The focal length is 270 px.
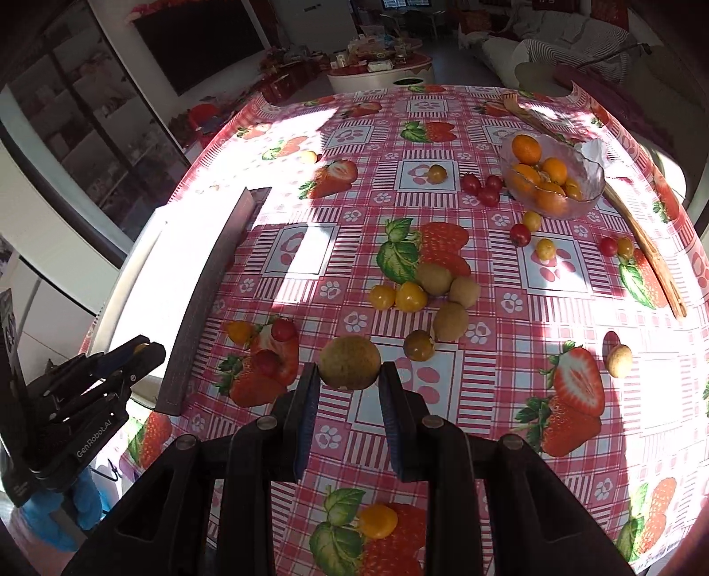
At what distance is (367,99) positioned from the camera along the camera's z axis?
0.457m

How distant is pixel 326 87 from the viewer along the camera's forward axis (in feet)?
7.371

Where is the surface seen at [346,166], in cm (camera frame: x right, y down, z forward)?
(-0.2, -18.1, 33.2)

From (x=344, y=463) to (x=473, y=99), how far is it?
601 millimetres

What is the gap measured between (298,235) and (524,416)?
26.8 cm

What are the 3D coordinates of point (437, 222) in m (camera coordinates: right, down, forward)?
(0.087, -0.078, 0.247)

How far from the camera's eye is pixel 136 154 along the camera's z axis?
4.086ft

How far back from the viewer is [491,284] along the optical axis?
0.201 m

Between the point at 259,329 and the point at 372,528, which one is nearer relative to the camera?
the point at 372,528

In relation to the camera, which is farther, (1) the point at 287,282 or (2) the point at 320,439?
(1) the point at 287,282

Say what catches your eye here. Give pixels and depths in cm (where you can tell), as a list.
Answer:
- brown kiwi (350, 362): 11.1 cm
- wooden stick (652, 253)

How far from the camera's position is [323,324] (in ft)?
0.737

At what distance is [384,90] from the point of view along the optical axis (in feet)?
1.541

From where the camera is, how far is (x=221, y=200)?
336 millimetres

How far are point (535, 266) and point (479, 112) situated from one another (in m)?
0.340

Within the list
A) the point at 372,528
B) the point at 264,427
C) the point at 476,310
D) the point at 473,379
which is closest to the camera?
the point at 264,427

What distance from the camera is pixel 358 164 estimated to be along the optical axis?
0.329 metres

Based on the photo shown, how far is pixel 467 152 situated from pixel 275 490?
0.418 meters
